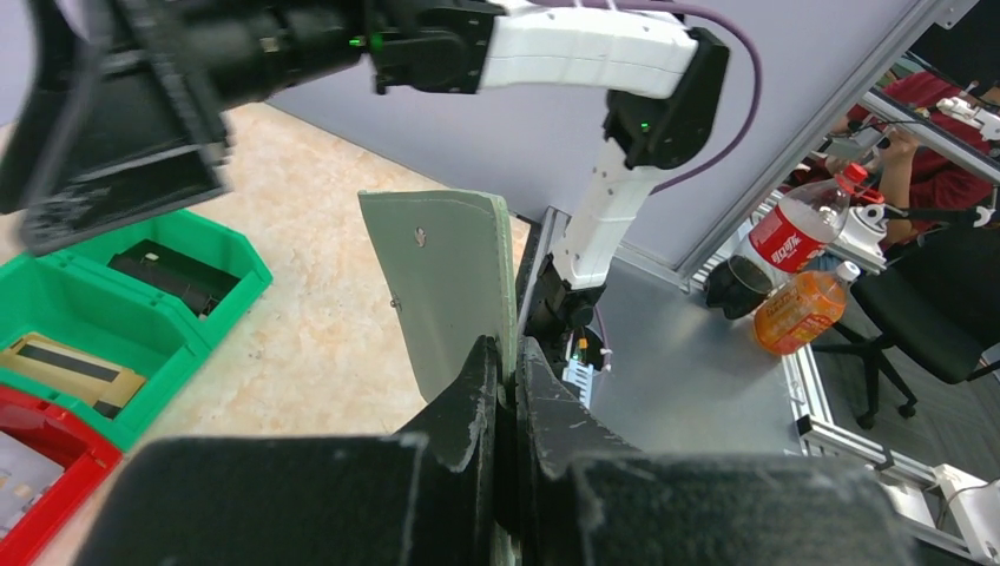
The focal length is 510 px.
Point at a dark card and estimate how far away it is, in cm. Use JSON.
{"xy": [178, 271], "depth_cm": 58.6}
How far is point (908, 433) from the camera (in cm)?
236.6
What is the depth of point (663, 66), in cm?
40.9
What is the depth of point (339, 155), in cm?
86.3
